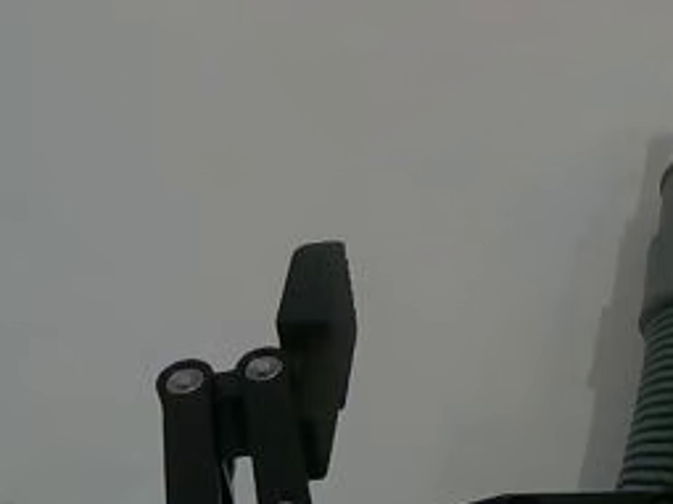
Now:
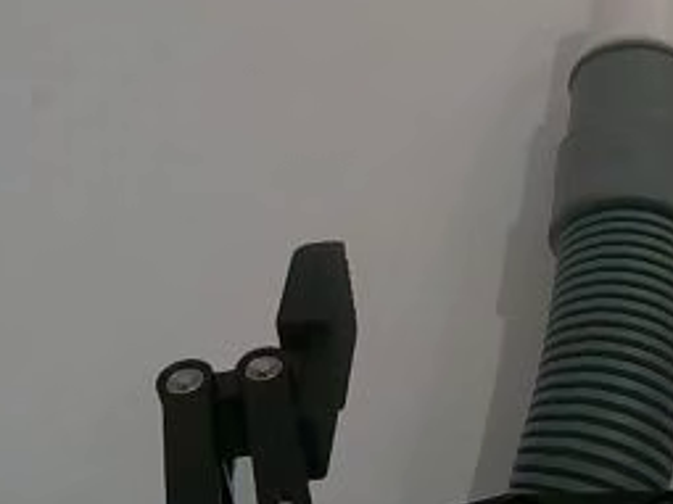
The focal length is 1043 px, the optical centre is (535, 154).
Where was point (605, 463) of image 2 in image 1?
out of view
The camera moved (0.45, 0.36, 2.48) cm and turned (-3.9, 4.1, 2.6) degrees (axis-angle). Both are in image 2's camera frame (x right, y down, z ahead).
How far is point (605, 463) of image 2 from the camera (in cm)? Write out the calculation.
In image 1: out of view, so can't triangulate
Estimated depth: about 15.4 cm
